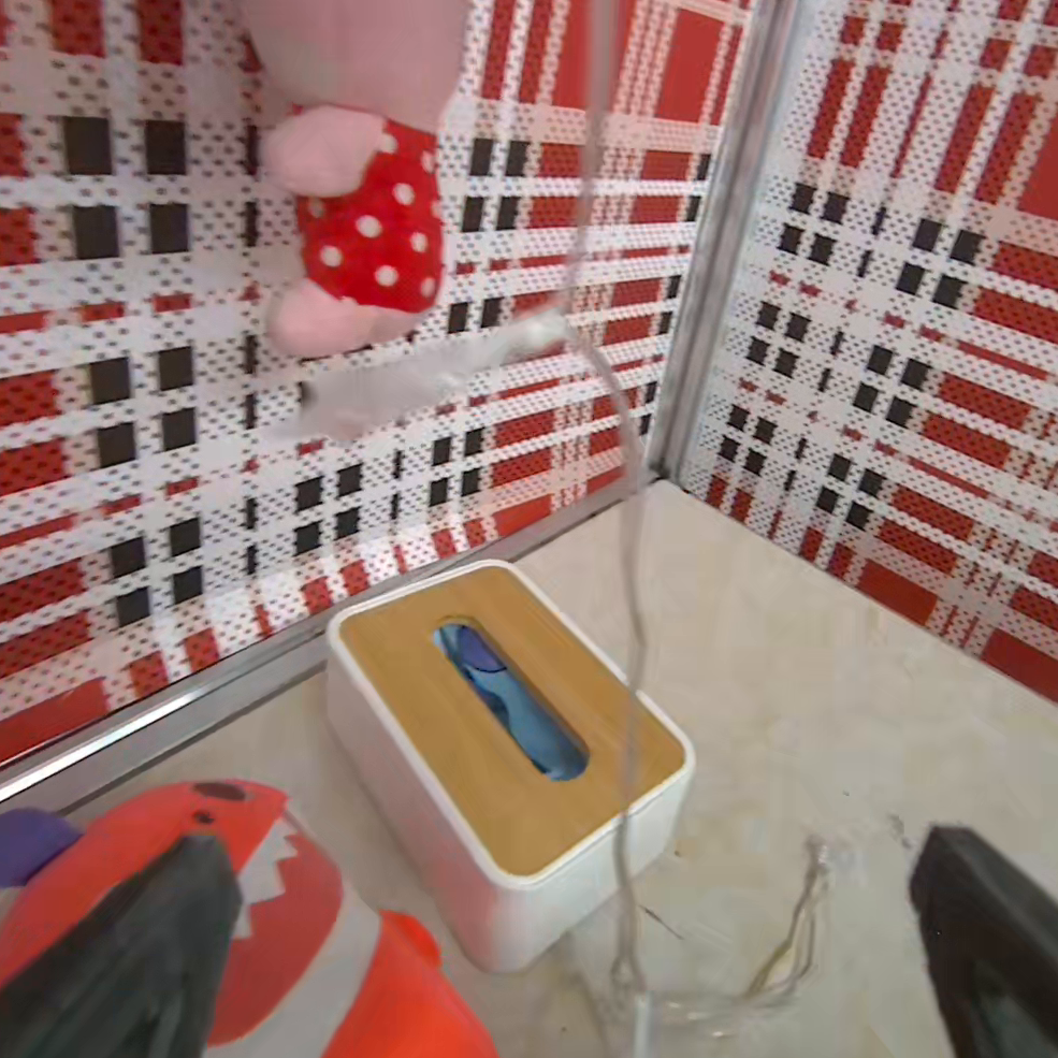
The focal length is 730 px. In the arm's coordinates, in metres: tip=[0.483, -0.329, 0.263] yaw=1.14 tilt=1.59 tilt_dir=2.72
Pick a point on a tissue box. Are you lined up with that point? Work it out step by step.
Tissue box: at (421, 671)
Where the gripper would land if it went straight down: below the image
Offset right in the image ≈ -0.052 m
Offset up in the image ≈ 0.230 m
Image right, in the arm's axes = (cos(yaw), sin(yaw)) = (cos(1.14), sin(1.14)) = (0.418, 0.909)
Image up, in the arm's axes = (-sin(yaw), cos(yaw)) = (-0.909, 0.418)
Move = offset right × image right + offset up × image up = -0.052 × (0.418, 0.909) + 0.230 × (-0.909, 0.418) = (-0.231, 0.049) m
Goal = tip + move = (0.483, -0.329) + (-0.231, 0.049) = (0.252, -0.280) m
Length of the move = √((-0.231)² + 0.049²) = 0.236 m
Lined up (within 0.02 m)? 0.236 ≥ 0.02, so no
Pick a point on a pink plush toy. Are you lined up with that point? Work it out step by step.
Pink plush toy: at (353, 45)
Where the gripper would land if it went straight down: below the image
Offset right in the image ≈ -0.089 m
Offset up in the image ≈ 0.222 m
Image right, in the arm's axes = (cos(yaw), sin(yaw)) = (cos(1.14), sin(1.14)) = (0.418, 0.909)
Image up, in the arm's axes = (-sin(yaw), cos(yaw)) = (-0.909, 0.418)
Move = offset right × image right + offset up × image up = -0.089 × (0.418, 0.909) + 0.222 × (-0.909, 0.418) = (-0.239, 0.012) m
Goal = tip + move = (0.483, -0.329) + (-0.239, 0.012) = (0.244, -0.317) m
Length of the move = √((-0.239)² + 0.012²) = 0.239 m
Lined up (within 0.02 m)? 0.239 ≥ 0.02, so no
